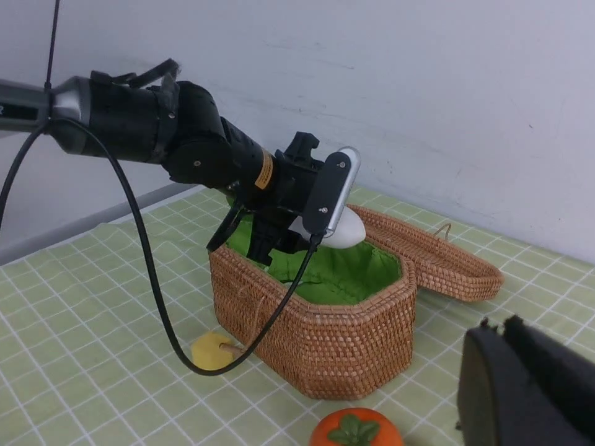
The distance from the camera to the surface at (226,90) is 1325 millimeters.
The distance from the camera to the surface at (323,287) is 787 millimeters.
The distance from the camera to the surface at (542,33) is 770 millimeters.
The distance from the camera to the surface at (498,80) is 840 millimeters.
